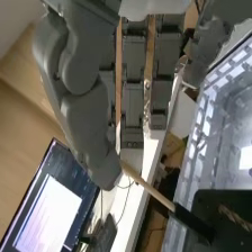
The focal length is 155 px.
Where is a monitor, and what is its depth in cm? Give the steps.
Location: (51, 197)
Edge pixels: (24, 193), (85, 224)
Span in pixels = √((85 - 24)² + (224 - 193)²) = 68 px
Actual span ≈ 32.3 cm
Depth = focal length · actual span / span in pixels = 155 · 32.3 / 68 = 73.6 cm
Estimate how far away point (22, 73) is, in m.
2.294
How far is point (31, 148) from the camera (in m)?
2.285
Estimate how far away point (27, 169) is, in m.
2.232
